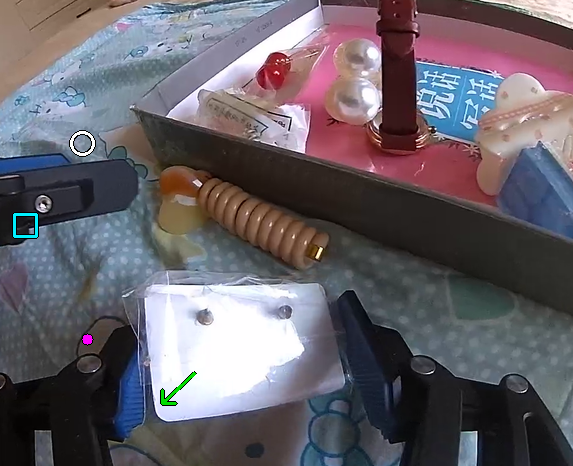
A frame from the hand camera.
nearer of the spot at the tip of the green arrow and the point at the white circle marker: the spot at the tip of the green arrow
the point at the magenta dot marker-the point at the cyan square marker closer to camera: the point at the cyan square marker
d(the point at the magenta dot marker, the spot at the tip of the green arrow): 2.7 in
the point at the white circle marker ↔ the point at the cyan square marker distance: 6.9 in
